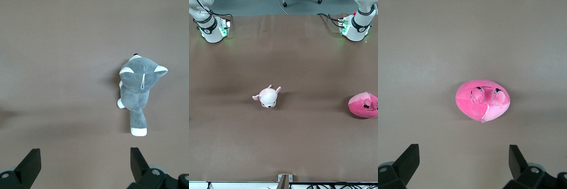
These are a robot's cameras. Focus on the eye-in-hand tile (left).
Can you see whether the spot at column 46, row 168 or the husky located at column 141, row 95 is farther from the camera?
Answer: The spot at column 46, row 168
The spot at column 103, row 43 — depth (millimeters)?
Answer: 588 millimeters
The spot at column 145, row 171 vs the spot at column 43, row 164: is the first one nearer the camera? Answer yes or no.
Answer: Yes
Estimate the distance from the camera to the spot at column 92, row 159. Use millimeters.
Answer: 617 millimeters
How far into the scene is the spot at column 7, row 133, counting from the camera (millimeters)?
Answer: 607 millimeters
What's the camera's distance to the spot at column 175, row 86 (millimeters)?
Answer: 599 millimeters
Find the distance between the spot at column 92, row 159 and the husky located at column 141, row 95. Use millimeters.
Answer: 330 millimeters
